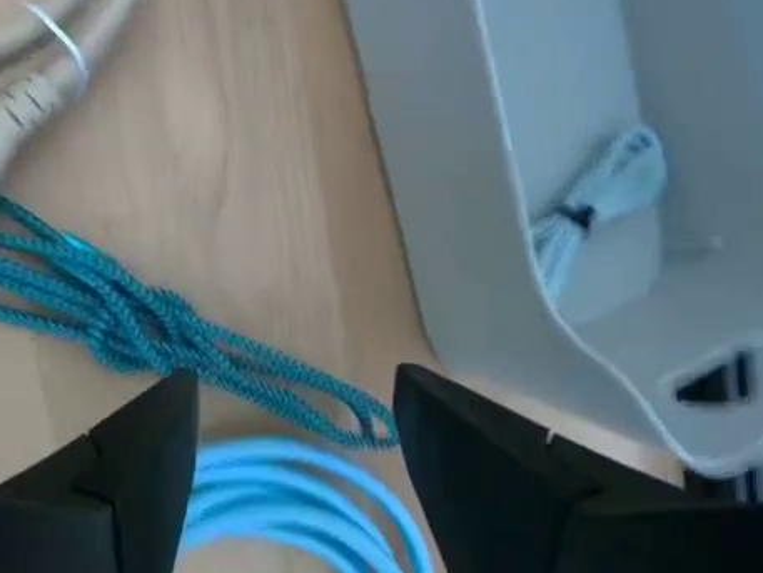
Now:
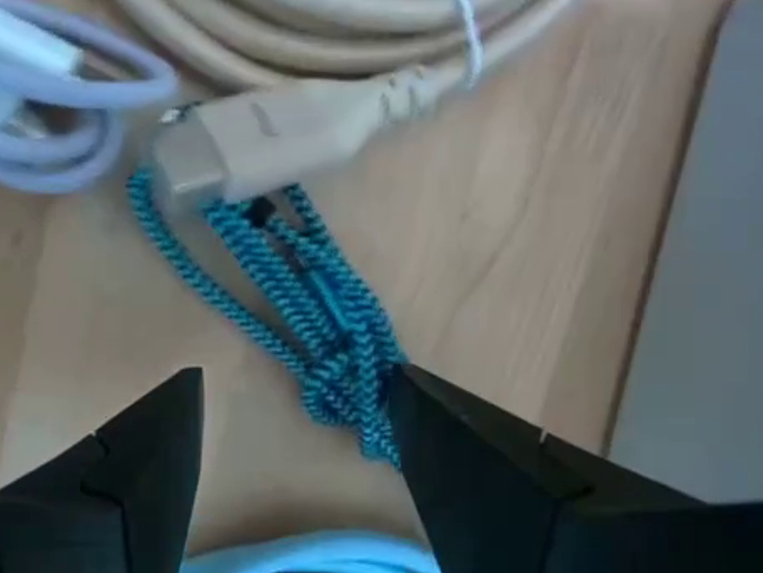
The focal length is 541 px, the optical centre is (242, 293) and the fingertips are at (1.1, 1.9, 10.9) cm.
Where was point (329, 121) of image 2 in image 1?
out of view
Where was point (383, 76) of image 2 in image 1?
[3, 95]
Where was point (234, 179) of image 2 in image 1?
out of view
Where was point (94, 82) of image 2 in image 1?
out of view
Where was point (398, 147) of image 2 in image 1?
[86, 126]
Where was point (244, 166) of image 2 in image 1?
out of view
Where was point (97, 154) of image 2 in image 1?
out of view
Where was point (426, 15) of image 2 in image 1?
[16, 36]
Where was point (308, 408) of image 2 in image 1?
[102, 361]
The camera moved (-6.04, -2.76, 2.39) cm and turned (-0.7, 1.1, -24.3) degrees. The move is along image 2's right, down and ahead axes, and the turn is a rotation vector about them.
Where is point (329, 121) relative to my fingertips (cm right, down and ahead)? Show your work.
Same point in image 1: out of view, so can't triangulate
Depth ≈ 9.8 cm
Right of the camera = (x − centre x) × depth / focal length = (329 − 242) × 9.8 / 541 = 1.6 cm
Down from the camera = (y − centre y) × depth / focal length = (121 − 293) × 9.8 / 541 = -3.1 cm
From the fingertips = (right, down, depth) − fingertips = (1.6, -3.1, 9.8) − (1.1, 1.9, 10.9) = (0.5, -5.0, -1.1) cm
Would the fingertips close on that exact spot? no
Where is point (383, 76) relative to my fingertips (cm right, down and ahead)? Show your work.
Same point in image 1: (3, 95)
Lens distortion: small
Without the rotation = (3, 95) rotated by (0.7, -1.1, 24.3) degrees = (95, 2)
Shift in x = 95 − 383 = -288 px
Pixels from centre = 95 − 242 = -147 px
Depth = (focal length × move right − pixels from centre × move ahead) / shift = (541 × (-6.04) − (-147) × 2.39) / (-288) = (-3267.64 − (-351.33)) / (-288) = -2916.31 / (-288) = 10.1 cm
Right of the camera = (x − centre x) × depth / focal length = (383 − 242) × 10.1 / 541 = 2.6 cm
Down from the camera = (y − centre y) × depth / focal length = (76 − 293) × 10.1 / 541 = -4.1 cm
From the fingertips = (right, down, depth) − fingertips = (2.6, -4.1, 10.1) − (1.1, 1.9, 10.9) = (1.5, -6.0, -0.8) cm
Would the fingertips close on that exact spot? no
